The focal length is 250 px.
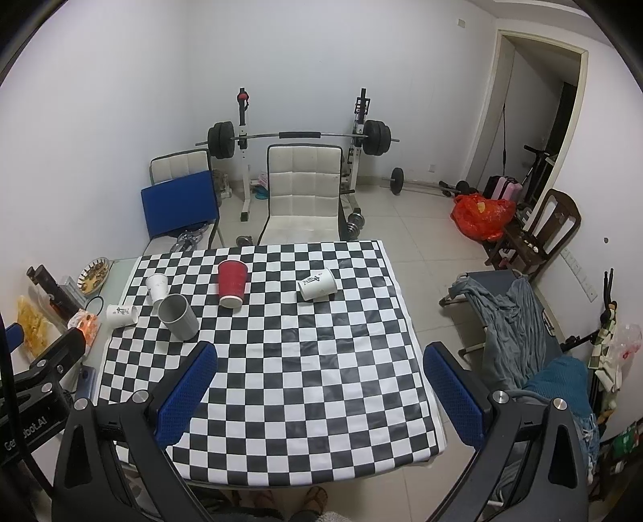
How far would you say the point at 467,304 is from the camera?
1.704 meters

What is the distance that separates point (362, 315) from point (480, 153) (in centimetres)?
308.9

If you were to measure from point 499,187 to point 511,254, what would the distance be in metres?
0.875

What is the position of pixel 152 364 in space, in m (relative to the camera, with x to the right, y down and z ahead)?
(-0.461, 0.254, 0.539)

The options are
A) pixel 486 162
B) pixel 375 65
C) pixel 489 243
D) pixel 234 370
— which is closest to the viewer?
pixel 234 370

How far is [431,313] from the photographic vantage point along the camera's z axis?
1.634 m

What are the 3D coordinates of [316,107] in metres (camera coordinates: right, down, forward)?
(-0.031, -1.590, 2.021)

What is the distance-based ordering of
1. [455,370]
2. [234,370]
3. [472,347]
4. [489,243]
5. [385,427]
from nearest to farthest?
1. [455,370]
2. [385,427]
3. [234,370]
4. [472,347]
5. [489,243]

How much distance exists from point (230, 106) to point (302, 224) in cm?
152.7

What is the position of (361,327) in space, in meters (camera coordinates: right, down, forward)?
(0.116, 0.152, 0.671)

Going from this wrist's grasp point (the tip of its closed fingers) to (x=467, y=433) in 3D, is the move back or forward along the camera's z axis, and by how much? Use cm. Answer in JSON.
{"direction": "back", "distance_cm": 6.6}

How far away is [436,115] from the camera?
214.0 cm

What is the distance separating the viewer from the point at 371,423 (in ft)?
1.619

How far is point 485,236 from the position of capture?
2074 millimetres

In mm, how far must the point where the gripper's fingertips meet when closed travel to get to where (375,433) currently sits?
500

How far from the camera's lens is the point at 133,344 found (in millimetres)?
566

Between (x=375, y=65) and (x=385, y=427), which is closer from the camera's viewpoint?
(x=385, y=427)

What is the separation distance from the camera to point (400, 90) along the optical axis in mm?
1922

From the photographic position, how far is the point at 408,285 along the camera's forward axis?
1.799 m

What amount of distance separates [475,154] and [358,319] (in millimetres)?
3056

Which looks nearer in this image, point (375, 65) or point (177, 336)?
point (177, 336)

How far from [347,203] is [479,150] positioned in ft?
6.439

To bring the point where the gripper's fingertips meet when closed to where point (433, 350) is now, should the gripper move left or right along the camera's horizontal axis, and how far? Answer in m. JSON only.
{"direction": "right", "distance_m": 0.051}

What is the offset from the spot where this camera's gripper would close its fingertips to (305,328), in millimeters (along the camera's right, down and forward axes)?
(-39, 115, 529)

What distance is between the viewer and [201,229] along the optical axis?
4.617 feet

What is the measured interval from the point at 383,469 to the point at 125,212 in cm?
157.1

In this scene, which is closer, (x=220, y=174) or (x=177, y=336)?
(x=177, y=336)
